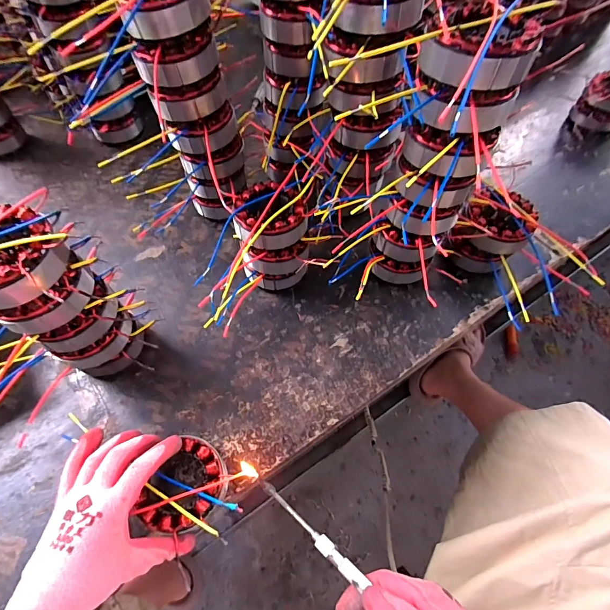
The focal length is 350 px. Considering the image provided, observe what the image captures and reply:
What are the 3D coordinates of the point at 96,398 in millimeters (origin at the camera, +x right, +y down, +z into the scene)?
(-246, 112, 395)

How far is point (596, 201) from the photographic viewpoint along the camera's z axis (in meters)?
0.564

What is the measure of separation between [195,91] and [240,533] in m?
0.864

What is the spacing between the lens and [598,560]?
0.358 meters

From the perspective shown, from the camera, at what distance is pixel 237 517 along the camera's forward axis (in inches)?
26.19

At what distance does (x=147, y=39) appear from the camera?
365 mm

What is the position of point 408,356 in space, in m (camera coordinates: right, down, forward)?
(0.127, 0.067, 0.428)

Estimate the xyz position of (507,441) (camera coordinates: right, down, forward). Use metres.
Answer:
(0.322, 0.221, 0.542)

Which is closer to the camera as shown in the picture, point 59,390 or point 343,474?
point 59,390

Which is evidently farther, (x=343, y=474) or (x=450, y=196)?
(x=343, y=474)

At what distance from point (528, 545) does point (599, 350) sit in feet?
2.744

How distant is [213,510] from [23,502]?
0.207m

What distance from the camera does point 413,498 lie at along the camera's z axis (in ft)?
2.662

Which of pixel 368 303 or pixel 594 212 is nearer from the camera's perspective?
pixel 368 303

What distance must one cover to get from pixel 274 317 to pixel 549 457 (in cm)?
43.0

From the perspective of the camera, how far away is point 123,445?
30.7 centimetres

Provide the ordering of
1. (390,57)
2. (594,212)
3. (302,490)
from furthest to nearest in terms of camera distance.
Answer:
(302,490) > (594,212) > (390,57)

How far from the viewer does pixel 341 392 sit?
40.2 centimetres

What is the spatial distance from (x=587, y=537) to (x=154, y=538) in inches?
18.10

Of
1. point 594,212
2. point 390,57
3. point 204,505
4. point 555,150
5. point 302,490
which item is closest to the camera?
point 204,505

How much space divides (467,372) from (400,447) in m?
0.295

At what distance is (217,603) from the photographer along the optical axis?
702mm

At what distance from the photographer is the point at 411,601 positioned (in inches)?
9.68
